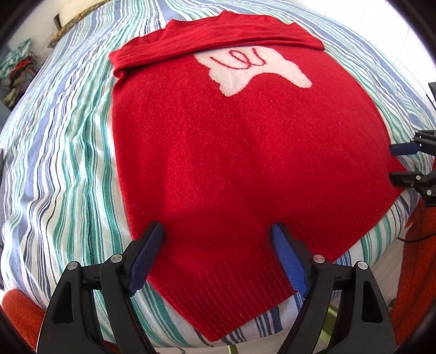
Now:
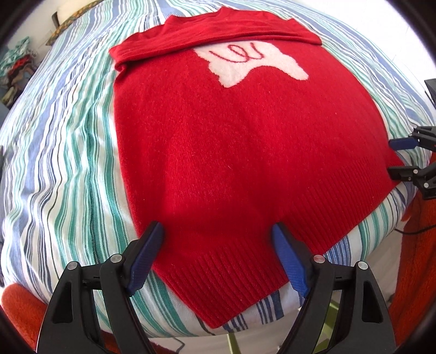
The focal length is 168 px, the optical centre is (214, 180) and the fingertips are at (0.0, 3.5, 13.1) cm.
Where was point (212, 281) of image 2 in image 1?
[212, 297]
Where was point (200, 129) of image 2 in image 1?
[200, 141]
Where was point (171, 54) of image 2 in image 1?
[170, 60]
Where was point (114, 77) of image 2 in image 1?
[113, 84]
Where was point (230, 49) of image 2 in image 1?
[231, 55]
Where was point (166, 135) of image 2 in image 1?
[164, 147]
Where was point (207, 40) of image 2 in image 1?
[208, 45]
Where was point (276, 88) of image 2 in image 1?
[279, 97]
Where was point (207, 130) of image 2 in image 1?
[207, 143]
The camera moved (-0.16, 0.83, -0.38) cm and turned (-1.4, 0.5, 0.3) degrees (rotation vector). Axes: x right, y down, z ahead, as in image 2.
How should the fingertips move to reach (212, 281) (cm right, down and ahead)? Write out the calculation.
In image 1: (212, 297)
Lens distortion: too large to triangulate
Depth ≈ 9.9 cm
Right of the camera ≈ -0.1 cm
Down from the camera ≈ 6.9 cm
From the fingertips = (right, down, depth) - fingertips = (-0.1, 6.9, 9.9) - (0.0, 3.5, 13.1) = (-0.1, 3.4, -3.2) cm
Is that point where the fingertips would close? no
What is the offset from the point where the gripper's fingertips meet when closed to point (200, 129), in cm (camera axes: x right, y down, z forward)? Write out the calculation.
In image 1: (200, 141)
Lens distortion: small
With the camera's turn undone = (200, 141) rotated by (1.4, -0.5, -0.3) degrees = (198, 137)
Disparity in y = 137 - 129 = 8 px, too small to triangulate
Depth ≈ 13.7 cm
Right of the camera ≈ -1.2 cm
Down from the camera ≈ -4.3 cm
From the fingertips = (right, down, depth) - fingertips = (-1.2, -4.3, 13.7) - (0.0, 3.5, 13.1) = (-1.2, -7.8, 0.6) cm
Is that point where the fingertips would close? no
